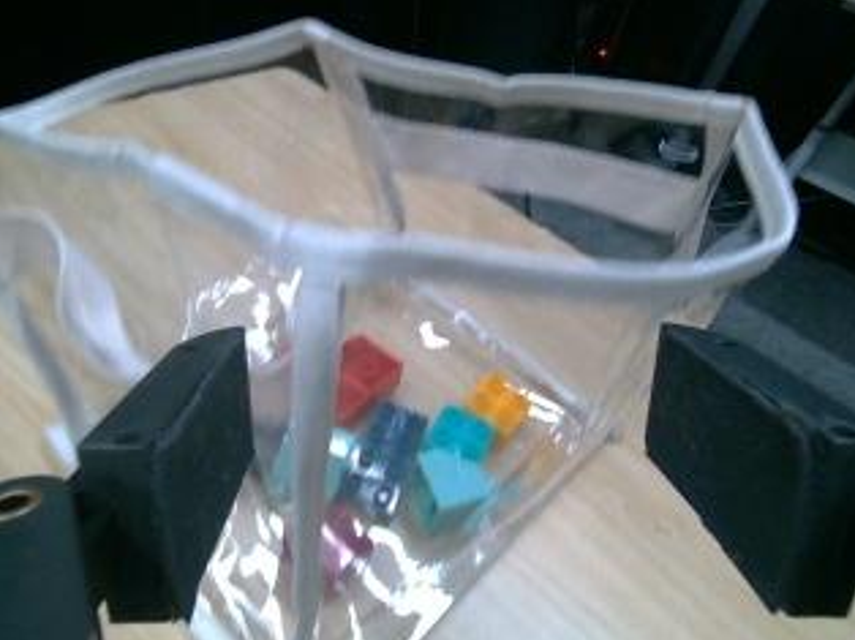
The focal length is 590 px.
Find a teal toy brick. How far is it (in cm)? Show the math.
Pixel: (461, 434)
Endpoints: (437, 425), (486, 449)
Span in the image = sqrt((486 - 437)**2 + (449 - 425)**2) = 55 px
True span ~ 2.9 cm
Depth = focal length * true span / span in the image = 590 * 2.9 / 55 = 31.1 cm
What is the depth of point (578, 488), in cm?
33.2
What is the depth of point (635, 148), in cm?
26.7
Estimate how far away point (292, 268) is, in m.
0.128
